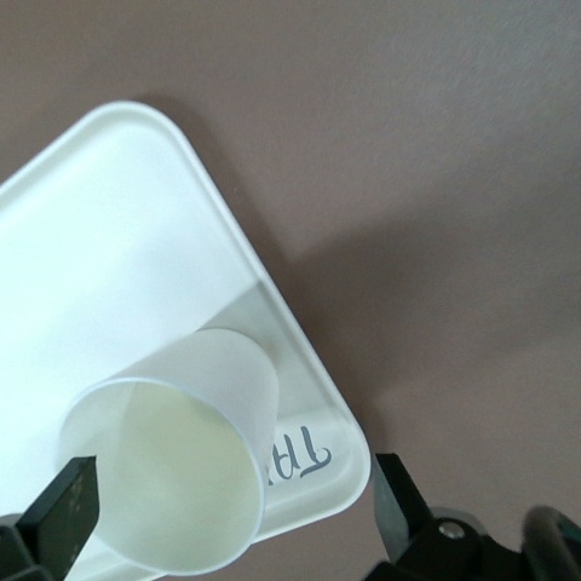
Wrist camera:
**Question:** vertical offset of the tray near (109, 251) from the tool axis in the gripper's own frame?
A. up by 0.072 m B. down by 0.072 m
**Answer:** A.

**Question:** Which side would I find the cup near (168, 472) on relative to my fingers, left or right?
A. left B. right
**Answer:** A.

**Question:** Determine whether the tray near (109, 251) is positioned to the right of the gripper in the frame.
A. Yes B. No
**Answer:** B.

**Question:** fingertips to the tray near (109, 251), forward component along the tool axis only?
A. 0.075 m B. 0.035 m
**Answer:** A.

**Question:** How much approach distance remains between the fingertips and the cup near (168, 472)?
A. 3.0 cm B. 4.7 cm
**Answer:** A.

